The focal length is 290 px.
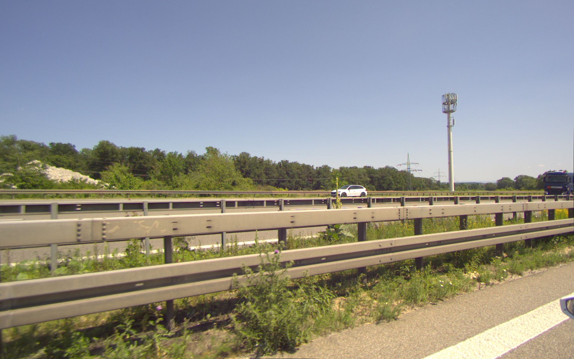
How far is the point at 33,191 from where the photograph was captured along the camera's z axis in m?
23.6

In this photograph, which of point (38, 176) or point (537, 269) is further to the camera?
point (38, 176)

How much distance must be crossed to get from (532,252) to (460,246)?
222 cm

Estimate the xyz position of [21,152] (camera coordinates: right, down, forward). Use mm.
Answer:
(-25294, -2631, 27766)

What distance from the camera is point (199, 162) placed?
59073 millimetres

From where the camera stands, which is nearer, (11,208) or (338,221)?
(338,221)

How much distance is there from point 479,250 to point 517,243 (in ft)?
6.11

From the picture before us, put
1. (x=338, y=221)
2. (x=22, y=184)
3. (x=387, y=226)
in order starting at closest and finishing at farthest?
(x=338, y=221) → (x=387, y=226) → (x=22, y=184)

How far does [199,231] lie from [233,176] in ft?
177

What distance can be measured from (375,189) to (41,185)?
3600 cm

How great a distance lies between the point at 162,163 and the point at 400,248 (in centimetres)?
6322

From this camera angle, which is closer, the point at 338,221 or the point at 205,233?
the point at 205,233

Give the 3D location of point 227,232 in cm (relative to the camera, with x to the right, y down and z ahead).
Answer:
(-66, 52, 315)

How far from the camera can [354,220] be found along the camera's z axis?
13.3 feet

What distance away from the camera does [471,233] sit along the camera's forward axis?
5.11 m

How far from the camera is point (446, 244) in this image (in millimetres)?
4661

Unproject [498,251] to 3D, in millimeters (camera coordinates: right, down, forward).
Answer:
(4477, 1432, 6297)

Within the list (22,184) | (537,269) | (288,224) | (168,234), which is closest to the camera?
(168,234)

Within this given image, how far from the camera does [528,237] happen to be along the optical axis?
289 inches

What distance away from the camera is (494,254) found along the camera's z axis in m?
6.10

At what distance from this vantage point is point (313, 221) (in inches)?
144

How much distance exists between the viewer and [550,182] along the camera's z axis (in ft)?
133

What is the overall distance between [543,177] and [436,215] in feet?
163
